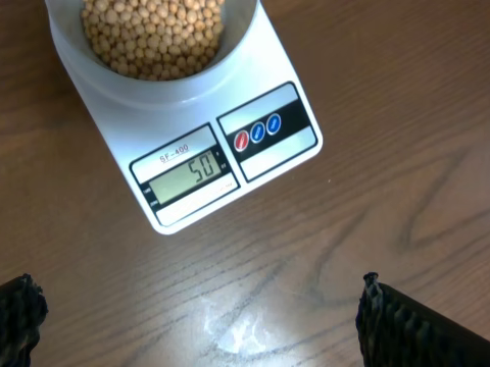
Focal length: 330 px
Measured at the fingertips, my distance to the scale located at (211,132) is 169 mm.
